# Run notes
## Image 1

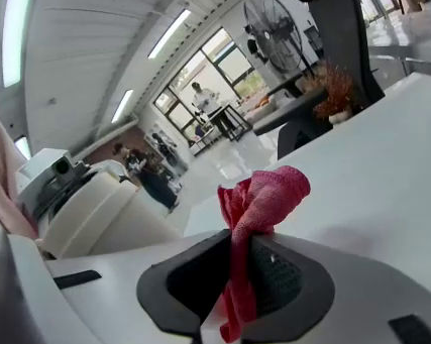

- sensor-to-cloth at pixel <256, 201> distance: 10 cm
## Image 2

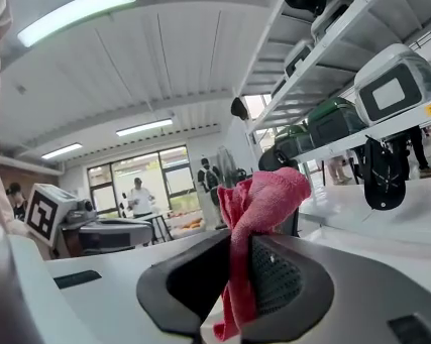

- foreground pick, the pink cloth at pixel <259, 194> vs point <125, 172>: the pink cloth at pixel <259, 194>
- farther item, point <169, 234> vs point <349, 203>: point <169, 234>
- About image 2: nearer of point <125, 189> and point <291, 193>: point <291, 193>
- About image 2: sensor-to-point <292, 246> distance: 8 cm
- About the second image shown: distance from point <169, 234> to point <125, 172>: 250 cm
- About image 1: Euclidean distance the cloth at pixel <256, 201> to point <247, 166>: 212 cm
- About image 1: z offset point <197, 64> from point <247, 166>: 173 cm
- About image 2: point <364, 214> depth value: 53 cm
